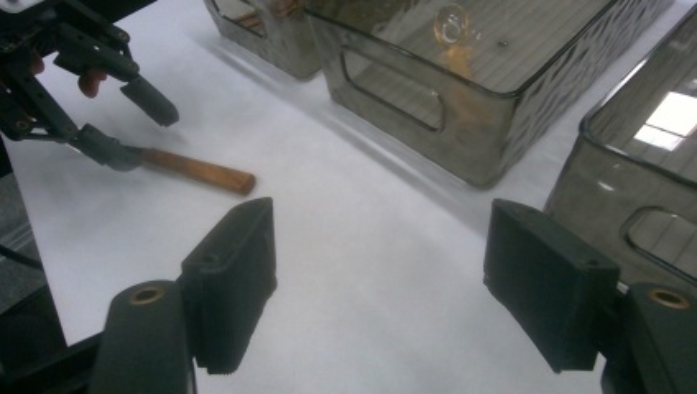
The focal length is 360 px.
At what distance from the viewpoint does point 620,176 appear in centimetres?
13.8

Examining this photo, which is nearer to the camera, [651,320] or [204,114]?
[651,320]

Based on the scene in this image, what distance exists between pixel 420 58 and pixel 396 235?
0.327 ft

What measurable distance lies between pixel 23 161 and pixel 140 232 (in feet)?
0.551

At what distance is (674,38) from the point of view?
0.175 m

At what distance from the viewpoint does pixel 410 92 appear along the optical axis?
278 millimetres

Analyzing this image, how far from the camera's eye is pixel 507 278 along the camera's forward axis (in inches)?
3.50

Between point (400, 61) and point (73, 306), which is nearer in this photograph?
point (400, 61)

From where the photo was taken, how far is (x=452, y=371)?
16.9 centimetres

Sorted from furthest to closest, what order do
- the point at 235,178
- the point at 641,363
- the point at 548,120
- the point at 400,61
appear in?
1. the point at 235,178
2. the point at 548,120
3. the point at 400,61
4. the point at 641,363

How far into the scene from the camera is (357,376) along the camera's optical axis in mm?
175

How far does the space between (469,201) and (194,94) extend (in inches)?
10.27

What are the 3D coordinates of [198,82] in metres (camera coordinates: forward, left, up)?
(0.338, 0.142, 0.109)

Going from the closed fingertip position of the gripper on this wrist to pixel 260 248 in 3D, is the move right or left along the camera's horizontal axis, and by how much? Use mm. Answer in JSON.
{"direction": "left", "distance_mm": 30}

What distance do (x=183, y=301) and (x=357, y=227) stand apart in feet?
0.530

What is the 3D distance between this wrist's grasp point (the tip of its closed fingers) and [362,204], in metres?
0.118

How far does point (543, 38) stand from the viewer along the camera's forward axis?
287 millimetres

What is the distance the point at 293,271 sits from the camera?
0.696ft

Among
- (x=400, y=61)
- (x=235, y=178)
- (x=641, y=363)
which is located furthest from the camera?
(x=235, y=178)

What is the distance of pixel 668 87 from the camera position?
23.9 centimetres

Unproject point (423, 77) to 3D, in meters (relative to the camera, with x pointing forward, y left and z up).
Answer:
(0.188, -0.040, 0.063)

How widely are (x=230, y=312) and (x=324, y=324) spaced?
13.2 cm

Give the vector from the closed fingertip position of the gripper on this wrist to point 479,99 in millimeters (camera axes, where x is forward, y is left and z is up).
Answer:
(54, -52, 52)

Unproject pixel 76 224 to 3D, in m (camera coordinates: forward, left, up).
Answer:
(0.263, 0.201, -0.020)

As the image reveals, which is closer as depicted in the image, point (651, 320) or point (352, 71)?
point (651, 320)

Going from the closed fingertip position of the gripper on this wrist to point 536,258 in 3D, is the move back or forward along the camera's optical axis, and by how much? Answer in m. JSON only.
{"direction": "back", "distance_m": 0.035}

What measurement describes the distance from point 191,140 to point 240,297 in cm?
25.5
